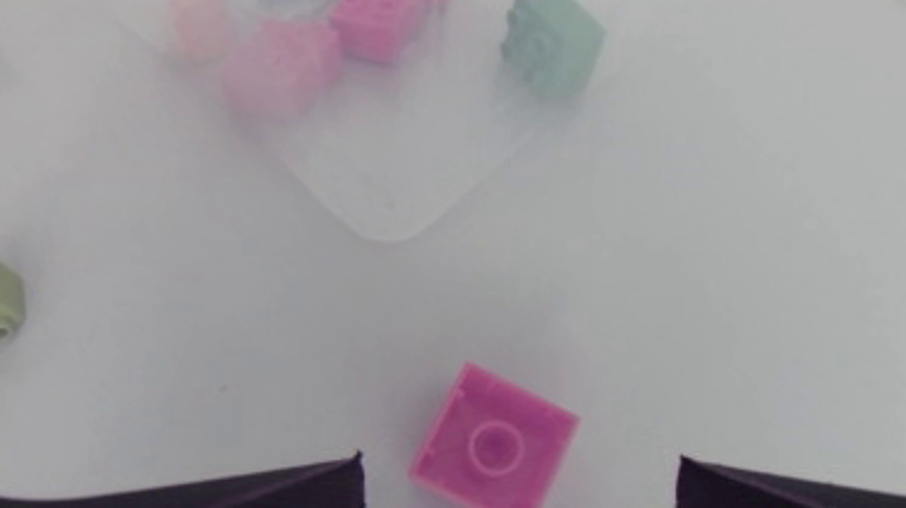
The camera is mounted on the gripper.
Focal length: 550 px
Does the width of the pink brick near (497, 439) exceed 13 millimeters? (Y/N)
Y.
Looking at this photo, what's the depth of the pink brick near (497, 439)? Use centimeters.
12.8
